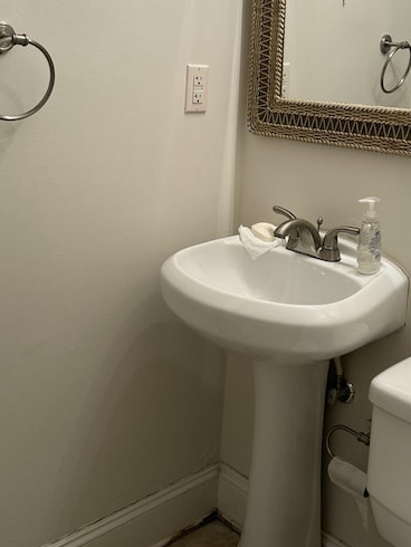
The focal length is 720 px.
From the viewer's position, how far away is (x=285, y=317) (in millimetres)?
1284

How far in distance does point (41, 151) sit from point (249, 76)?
59 centimetres

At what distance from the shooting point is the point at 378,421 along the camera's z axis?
4.33 ft

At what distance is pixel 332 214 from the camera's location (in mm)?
1650

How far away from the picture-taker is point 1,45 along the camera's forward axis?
1.29 meters

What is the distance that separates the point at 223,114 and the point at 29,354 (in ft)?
2.41

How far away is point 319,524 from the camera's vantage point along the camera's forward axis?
5.78ft

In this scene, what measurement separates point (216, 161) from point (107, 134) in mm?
340

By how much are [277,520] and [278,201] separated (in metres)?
0.74

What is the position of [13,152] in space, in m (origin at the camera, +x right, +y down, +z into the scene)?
(-0.37, -0.24, 1.39)

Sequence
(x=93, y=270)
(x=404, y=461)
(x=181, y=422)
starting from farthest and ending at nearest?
(x=181, y=422) > (x=93, y=270) > (x=404, y=461)

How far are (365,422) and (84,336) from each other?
67 centimetres

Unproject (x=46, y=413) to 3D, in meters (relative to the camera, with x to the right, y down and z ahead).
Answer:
(-0.35, 0.31, 1.61)

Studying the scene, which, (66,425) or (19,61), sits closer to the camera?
(19,61)

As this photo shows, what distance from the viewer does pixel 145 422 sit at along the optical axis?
1825 mm

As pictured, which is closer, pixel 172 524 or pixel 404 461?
pixel 404 461

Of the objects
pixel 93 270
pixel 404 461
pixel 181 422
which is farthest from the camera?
pixel 181 422

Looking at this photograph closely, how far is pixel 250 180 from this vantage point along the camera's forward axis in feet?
5.97

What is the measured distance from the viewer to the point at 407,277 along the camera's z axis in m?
1.51

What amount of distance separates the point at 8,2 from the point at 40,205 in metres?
0.40

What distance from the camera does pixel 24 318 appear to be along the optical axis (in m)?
1.51

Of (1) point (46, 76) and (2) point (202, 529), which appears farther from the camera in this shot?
(2) point (202, 529)

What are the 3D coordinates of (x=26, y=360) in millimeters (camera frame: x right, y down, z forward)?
(-378, 181, 1538)
